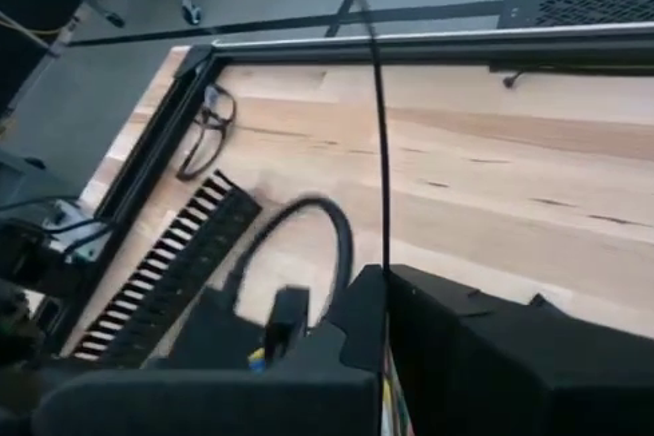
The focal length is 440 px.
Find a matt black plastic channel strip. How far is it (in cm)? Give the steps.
Location: (213, 221)
Edge pixels: (102, 362), (238, 189)
Apparent size = sqrt((238 - 102)**2 + (362 - 189)**2) = 220 px
Physical size ~ 22.6 cm
Depth = focal length * physical size / apparent size = 440 * 22.6 / 220 = 45.2 cm
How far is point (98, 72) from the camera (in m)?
3.25
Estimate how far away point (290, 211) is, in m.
0.45
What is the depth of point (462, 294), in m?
0.07
